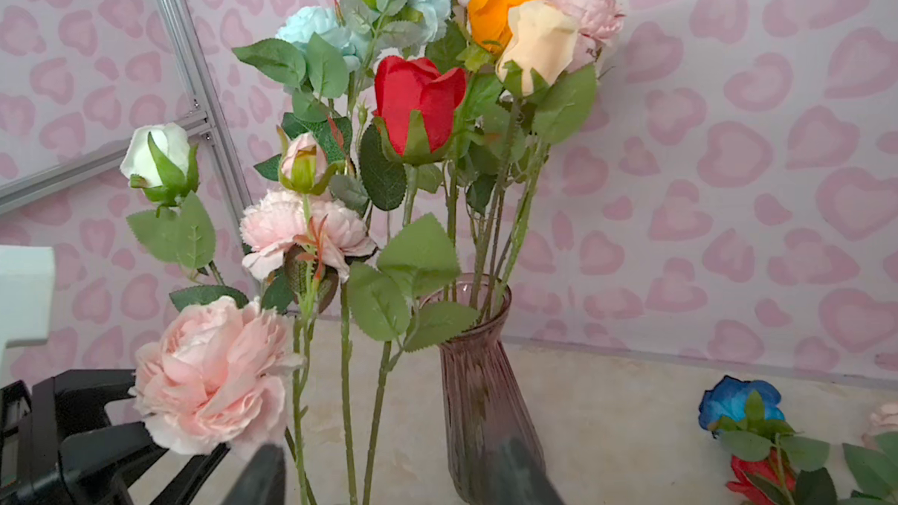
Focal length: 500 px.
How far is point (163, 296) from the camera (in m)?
0.858
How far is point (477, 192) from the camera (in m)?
0.495
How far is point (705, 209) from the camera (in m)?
0.588
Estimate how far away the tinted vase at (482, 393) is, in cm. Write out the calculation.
Real span ≈ 7.5 cm
Edge pixels: (443, 401), (519, 386)
Span in the image = √((519 − 443)² + (401 − 386)²) = 77 px
Depth = focal length × real span / span in the image = 500 × 7.5 / 77 = 48.7 cm
